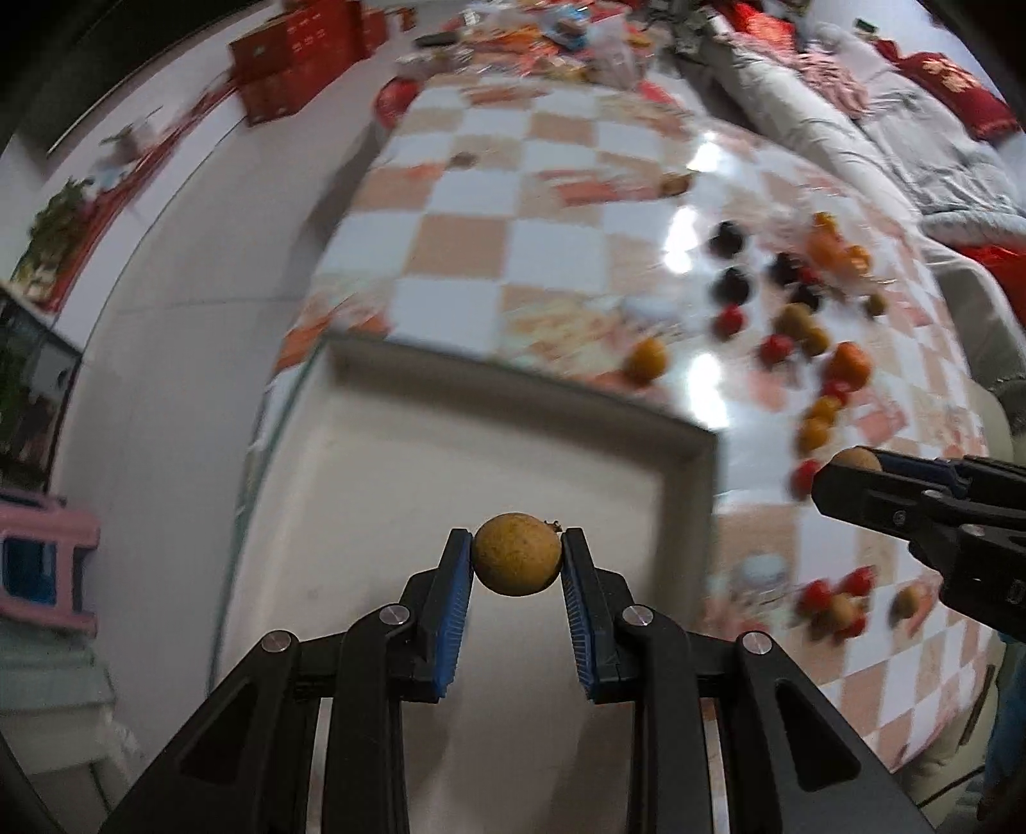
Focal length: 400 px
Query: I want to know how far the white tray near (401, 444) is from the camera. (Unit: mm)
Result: Approximately 200 mm.
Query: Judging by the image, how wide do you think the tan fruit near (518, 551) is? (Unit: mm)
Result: I'd say 26 mm.
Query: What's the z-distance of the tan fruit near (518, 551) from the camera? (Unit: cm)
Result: Its depth is about 10.7 cm.
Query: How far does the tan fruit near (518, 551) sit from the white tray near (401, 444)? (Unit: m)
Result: About 0.115 m.
